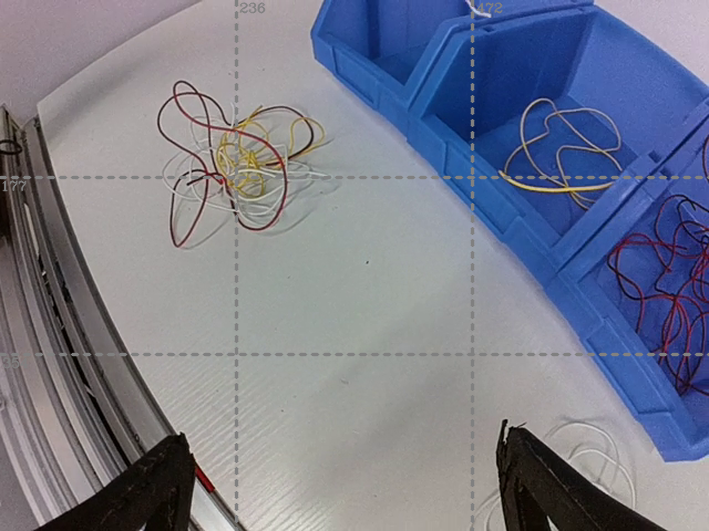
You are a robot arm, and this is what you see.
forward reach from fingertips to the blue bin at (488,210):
17 cm
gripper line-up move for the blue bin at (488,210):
10 cm right; 1 cm up
